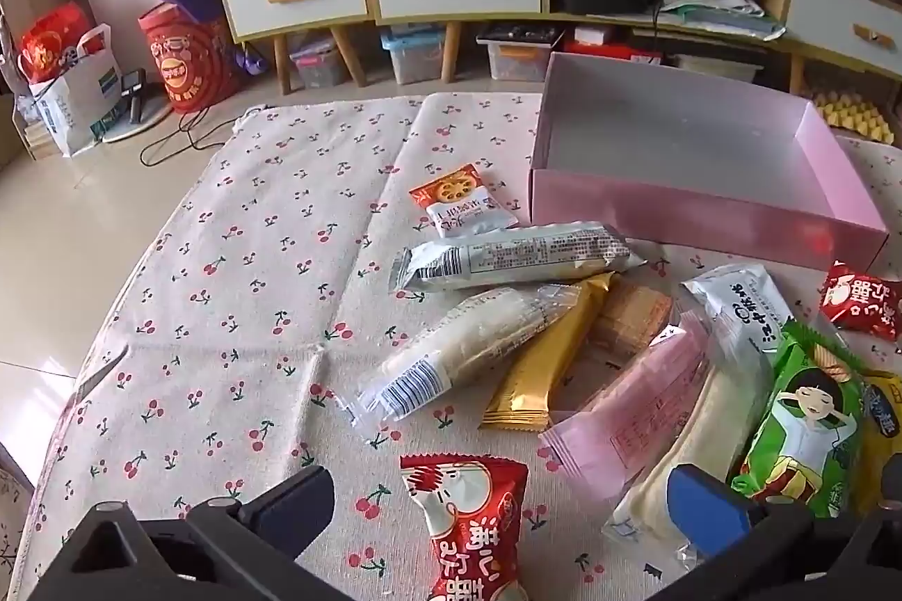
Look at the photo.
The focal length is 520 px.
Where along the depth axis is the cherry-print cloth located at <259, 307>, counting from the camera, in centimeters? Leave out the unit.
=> 30.2
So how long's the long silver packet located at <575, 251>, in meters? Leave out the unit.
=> 0.139
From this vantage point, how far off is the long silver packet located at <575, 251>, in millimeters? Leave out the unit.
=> 279
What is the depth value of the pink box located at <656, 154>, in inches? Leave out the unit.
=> 15.0
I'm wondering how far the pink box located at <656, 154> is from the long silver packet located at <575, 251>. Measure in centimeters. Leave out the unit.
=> 16.9
